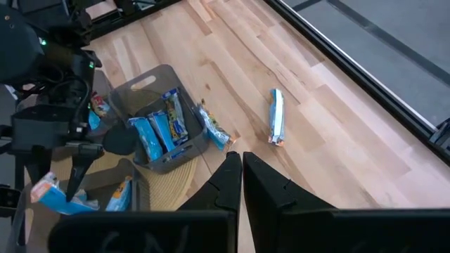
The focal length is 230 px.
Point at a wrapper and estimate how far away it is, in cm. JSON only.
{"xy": [277, 106], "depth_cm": 44.9}
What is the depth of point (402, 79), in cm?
144.6
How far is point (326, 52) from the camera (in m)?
0.53
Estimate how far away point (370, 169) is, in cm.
39.5
